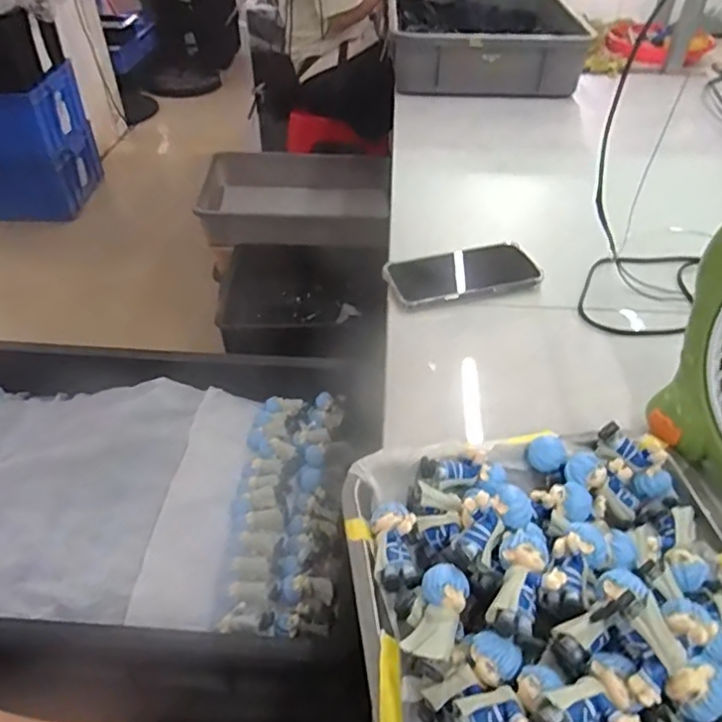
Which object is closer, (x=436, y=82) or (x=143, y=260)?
(x=436, y=82)

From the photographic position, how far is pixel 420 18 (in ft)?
4.422

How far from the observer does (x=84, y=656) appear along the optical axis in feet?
1.832

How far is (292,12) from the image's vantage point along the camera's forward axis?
5.280 ft

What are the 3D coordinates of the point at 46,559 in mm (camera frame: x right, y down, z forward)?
(-356, 225, 664)

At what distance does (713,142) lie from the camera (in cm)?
94.8

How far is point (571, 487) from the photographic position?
400 millimetres

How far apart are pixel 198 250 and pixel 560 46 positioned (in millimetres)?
1521

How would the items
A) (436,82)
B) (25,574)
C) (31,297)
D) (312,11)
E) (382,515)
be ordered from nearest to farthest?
(382,515), (25,574), (436,82), (312,11), (31,297)

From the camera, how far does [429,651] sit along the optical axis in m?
0.315

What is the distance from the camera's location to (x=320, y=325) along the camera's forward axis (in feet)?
4.292

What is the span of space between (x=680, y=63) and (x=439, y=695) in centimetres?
126.4

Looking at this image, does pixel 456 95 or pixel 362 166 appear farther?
pixel 362 166

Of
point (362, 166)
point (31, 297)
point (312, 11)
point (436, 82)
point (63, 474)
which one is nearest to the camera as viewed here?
point (63, 474)

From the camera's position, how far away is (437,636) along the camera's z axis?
1.051 feet

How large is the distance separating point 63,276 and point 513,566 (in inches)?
87.70

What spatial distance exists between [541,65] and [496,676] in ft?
3.201

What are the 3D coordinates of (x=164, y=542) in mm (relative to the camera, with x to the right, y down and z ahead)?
(-220, 203, 656)

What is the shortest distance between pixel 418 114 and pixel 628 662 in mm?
923

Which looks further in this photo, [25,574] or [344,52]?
[344,52]

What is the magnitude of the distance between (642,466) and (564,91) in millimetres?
795

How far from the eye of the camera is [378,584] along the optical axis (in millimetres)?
367

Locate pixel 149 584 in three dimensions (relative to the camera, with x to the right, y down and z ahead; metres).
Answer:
(-0.226, 0.239, 0.626)
